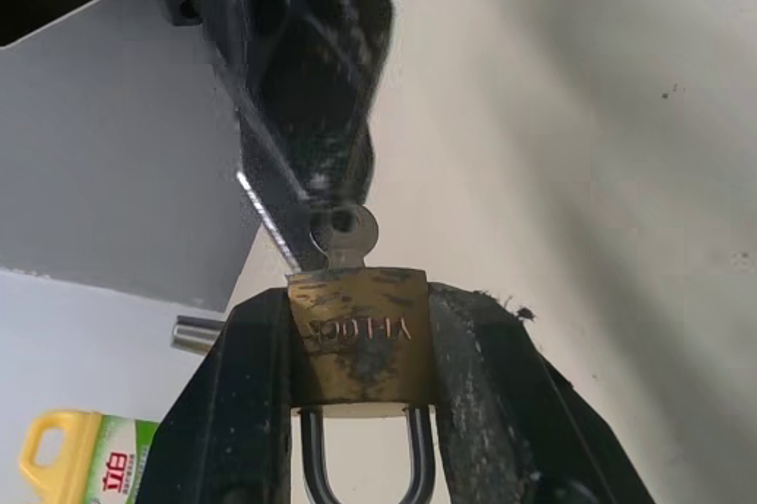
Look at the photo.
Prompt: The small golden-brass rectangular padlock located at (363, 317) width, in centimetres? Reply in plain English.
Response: Close to 2.0cm.

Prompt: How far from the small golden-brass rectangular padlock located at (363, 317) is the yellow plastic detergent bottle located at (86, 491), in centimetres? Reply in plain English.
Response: About 52.1cm, straight-line.

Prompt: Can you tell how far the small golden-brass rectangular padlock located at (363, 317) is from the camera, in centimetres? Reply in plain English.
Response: The small golden-brass rectangular padlock located at (363, 317) sits about 9.0cm away.

